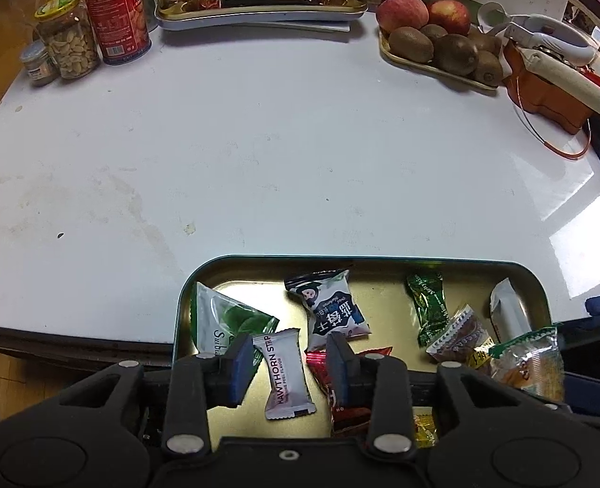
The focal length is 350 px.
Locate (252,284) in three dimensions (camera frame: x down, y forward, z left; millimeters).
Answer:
(31, 272, 37)

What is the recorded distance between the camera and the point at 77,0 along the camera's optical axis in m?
0.292

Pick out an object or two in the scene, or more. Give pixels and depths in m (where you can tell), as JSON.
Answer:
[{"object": "clear-wrapped round cookie packet", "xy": [528, 366]}, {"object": "gold metal tray", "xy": [382, 265], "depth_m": 0.268}, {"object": "green packet", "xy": [226, 324], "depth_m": 0.236}, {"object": "peanut jar", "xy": [68, 45], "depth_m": 0.329}, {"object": "orange box", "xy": [546, 93], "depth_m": 0.395}, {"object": "white table", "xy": [264, 163], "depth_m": 0.334}]

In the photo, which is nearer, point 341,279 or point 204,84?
point 341,279

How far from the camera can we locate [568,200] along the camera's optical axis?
1.192 feet

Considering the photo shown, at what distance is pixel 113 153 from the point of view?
0.327 m

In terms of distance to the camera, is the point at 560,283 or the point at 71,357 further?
the point at 560,283

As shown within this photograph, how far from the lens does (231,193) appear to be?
31.6 cm

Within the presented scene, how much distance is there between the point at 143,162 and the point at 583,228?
52.9 centimetres

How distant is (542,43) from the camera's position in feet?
1.214

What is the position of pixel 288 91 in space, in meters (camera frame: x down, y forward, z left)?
(-0.179, 0.385, 0.013)

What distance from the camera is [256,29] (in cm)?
44.6

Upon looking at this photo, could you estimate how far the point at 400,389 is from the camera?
7.9 centimetres

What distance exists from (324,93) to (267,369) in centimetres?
31.2

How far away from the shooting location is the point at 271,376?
23.1 centimetres

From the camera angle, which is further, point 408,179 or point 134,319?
point 408,179

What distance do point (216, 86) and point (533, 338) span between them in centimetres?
39.8

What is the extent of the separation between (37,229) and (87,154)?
100 millimetres
